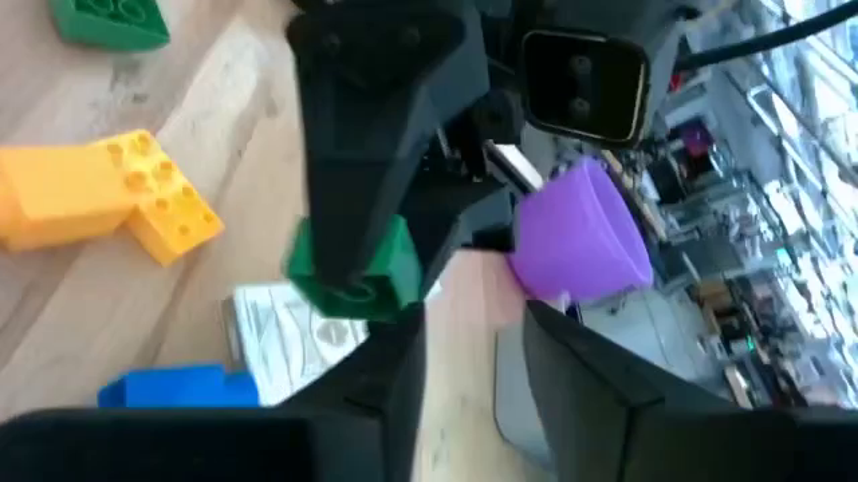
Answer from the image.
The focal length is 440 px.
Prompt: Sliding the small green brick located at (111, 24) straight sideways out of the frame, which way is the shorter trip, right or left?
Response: Left

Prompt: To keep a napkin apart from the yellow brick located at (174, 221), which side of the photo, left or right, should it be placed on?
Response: Right

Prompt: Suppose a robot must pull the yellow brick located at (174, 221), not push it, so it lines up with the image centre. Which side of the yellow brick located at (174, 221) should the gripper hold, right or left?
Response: Right

